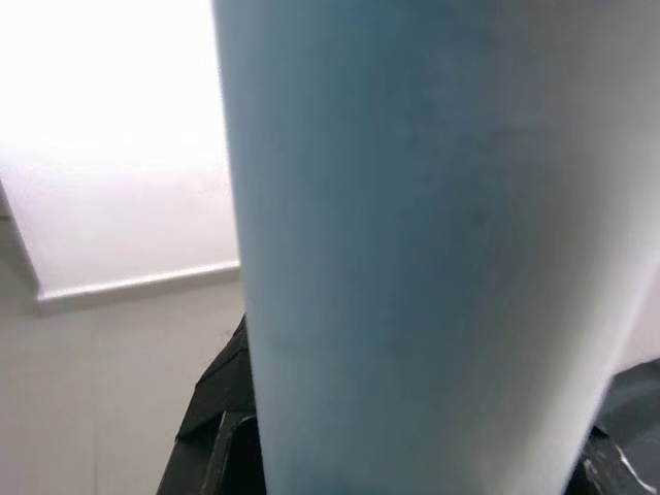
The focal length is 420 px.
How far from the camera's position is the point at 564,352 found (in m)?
0.06

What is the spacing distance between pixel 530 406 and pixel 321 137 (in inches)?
2.12

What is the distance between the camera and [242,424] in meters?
0.07

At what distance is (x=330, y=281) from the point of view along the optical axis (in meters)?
0.05

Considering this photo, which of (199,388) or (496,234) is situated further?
(199,388)

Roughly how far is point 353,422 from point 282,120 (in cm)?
4.4

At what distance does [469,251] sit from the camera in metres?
0.05

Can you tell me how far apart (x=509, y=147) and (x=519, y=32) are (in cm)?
1.2

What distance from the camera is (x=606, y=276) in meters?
0.05

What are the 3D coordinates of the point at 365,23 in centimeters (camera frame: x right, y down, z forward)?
(0.3, -2.2, 4.2)

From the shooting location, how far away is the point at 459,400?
0.06 metres

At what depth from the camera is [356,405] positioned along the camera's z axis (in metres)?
0.06

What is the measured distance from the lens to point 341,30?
0.04 meters

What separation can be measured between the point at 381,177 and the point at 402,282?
0.01 metres

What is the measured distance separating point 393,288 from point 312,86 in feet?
0.08

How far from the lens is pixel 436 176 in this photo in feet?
0.15

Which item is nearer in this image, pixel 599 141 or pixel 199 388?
pixel 599 141

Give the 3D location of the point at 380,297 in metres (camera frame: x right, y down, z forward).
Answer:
(0.006, 0.007, 0.052)

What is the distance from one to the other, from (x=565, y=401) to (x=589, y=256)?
0.089 feet

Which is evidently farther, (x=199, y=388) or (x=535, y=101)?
(x=199, y=388)

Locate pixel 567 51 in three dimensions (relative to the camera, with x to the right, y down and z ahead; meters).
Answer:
(0.025, -0.021, 0.045)
